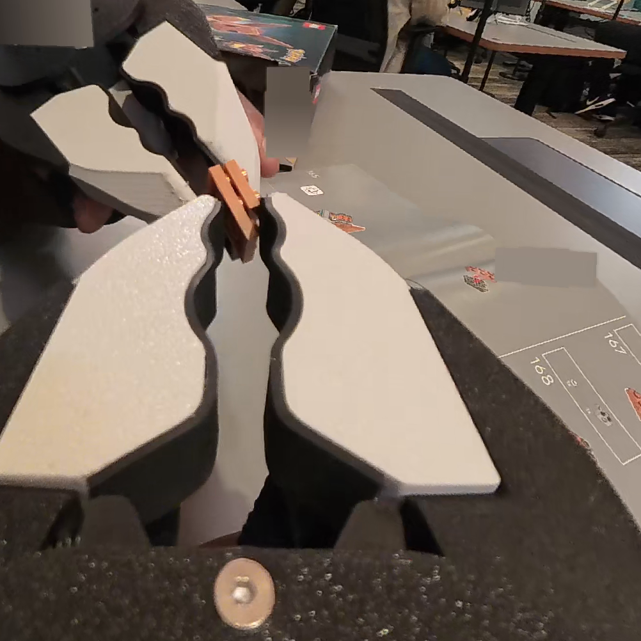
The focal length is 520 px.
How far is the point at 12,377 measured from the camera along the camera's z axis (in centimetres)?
7.3

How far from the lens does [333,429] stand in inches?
2.94

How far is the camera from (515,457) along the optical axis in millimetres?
76

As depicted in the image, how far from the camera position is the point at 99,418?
0.070 meters

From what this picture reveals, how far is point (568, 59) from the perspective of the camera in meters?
3.831

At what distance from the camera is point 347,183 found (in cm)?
45.5

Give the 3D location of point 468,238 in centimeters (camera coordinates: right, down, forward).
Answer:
(10.6, -6.5, 39.5)

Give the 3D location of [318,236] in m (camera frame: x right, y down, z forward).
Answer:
(-0.001, -0.019, 0.110)

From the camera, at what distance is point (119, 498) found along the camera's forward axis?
0.205ft

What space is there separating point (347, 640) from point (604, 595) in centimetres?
2.9

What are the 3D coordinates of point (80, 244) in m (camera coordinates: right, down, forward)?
(-0.161, -0.052, 0.321)

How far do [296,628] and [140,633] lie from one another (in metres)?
0.014

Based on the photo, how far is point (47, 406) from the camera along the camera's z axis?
7.0cm

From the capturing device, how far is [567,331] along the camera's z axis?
1.001ft
